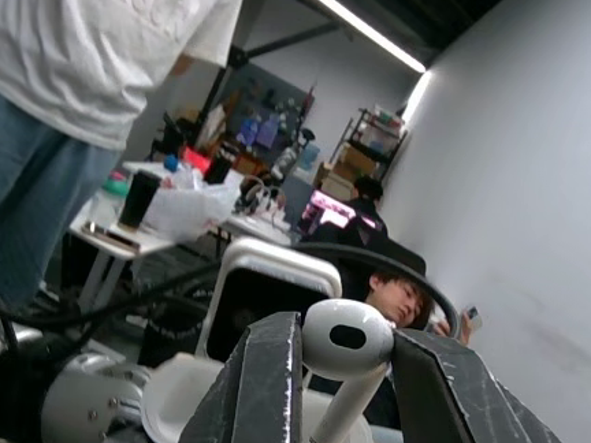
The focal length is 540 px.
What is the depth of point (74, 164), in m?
1.189
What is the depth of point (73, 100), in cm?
107.1
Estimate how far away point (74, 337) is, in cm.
31.3
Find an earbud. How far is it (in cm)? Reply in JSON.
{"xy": [346, 332], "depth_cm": 10.3}
